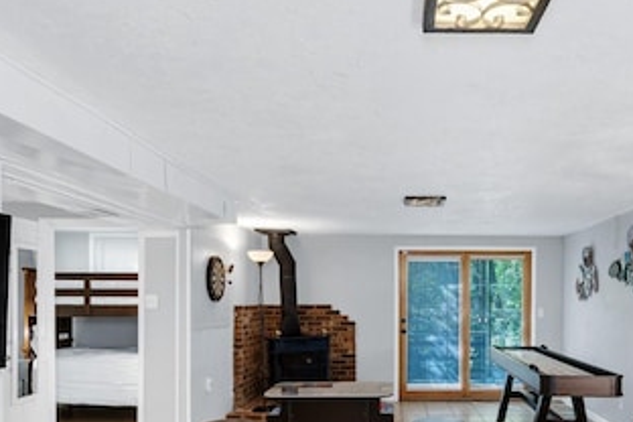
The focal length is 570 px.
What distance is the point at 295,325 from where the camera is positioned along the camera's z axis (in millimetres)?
7232

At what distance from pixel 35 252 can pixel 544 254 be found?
5923mm

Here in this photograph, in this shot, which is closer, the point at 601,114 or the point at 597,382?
the point at 601,114

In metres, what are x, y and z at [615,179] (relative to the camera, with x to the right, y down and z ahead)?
(2.12, -0.22, 3.84)

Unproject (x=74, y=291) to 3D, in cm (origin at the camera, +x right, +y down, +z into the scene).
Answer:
(-282, 100, 720)

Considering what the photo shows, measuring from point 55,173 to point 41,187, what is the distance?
0.39 metres

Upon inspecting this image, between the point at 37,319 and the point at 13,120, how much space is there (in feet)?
11.6

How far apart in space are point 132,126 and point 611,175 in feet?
9.72

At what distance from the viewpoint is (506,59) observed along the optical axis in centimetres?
203

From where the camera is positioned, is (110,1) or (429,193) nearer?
(110,1)

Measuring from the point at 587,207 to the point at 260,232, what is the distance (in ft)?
13.3

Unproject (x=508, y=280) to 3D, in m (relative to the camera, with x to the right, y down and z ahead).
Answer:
(2.66, 0.96, 7.54)

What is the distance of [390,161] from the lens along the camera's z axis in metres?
3.49

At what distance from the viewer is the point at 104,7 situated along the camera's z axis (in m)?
1.83

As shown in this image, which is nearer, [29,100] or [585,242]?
[29,100]

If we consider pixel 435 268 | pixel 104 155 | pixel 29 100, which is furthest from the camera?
pixel 435 268

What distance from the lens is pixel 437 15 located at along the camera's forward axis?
1.74 meters

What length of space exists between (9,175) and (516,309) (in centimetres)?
625

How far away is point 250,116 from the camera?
2762 millimetres

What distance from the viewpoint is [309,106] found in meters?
2.58

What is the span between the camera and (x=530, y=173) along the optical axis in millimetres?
3692

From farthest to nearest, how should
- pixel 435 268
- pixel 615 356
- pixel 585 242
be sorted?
1. pixel 435 268
2. pixel 585 242
3. pixel 615 356

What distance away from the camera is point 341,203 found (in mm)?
5113
